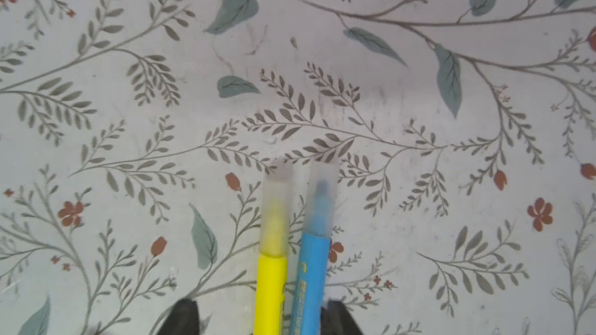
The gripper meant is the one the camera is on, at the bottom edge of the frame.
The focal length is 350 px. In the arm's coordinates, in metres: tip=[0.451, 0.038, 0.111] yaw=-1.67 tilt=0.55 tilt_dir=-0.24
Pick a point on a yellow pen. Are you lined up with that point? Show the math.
Yellow pen: at (272, 267)
Going straight down, the gripper lands at: (245, 235)
Error right in the picture: about 0.012 m
Error up in the picture: about -0.013 m
Picture right, in the arm's axes = (cos(yaw), sin(yaw)) = (cos(-1.67), sin(-1.67)) = (-0.099, -0.995)
Picture up, in the arm's axes = (-sin(yaw), cos(yaw)) = (0.995, -0.099)
Move = error right * picture right + error up * picture up = 0.012 * (-0.099, -0.995) + (-0.013) * (0.995, -0.099) = (-0.014, -0.011) m
Target = tip + move = (0.451, 0.038) + (-0.014, -0.011) = (0.437, 0.027) m
Distance to move = sqrt((-0.014)^2 + (-0.011)^2) = 0.018 m
Lined up (within 0.02 m)? 0.018 < 0.02, so yes
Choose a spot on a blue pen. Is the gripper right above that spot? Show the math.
Blue pen: at (303, 333)
Going straight down, the gripper lands at: (245, 235)
Error right in the picture: about 0.030 m
Error up in the picture: about -0.045 m
Picture right, in the arm's axes = (cos(yaw), sin(yaw)) = (cos(-1.67), sin(-1.67)) = (-0.099, -0.995)
Picture up, in the arm's axes = (-sin(yaw), cos(yaw)) = (0.995, -0.099)
Move = error right * picture right + error up * picture up = 0.030 * (-0.099, -0.995) + (-0.045) * (0.995, -0.099) = (-0.048, -0.025) m
Target = tip + move = (0.451, 0.038) + (-0.048, -0.025) = (0.403, 0.013) m
Distance to move = sqrt((-0.048)^2 + (-0.025)^2) = 0.054 m
Lined up (within 0.02 m)? 0.054 >= 0.02, so no
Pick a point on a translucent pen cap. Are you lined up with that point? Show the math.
Translucent pen cap: at (275, 208)
Going straight down, the gripper lands at: (245, 235)
Error right in the picture: about 0.015 m
Error up in the picture: about 0.015 m
Picture right, in the arm's axes = (cos(yaw), sin(yaw)) = (cos(-1.67), sin(-1.67)) = (-0.099, -0.995)
Picture up, in the arm's axes = (-sin(yaw), cos(yaw)) = (0.995, -0.099)
Move = error right * picture right + error up * picture up = 0.015 * (-0.099, -0.995) + 0.015 * (0.995, -0.099) = (0.013, -0.016) m
Target = tip + move = (0.451, 0.038) + (0.013, -0.016) = (0.464, 0.022) m
Distance to move = sqrt(0.013^2 + (-0.016)^2) = 0.021 m
Lined up (within 0.02 m)? 0.021 >= 0.02, so no
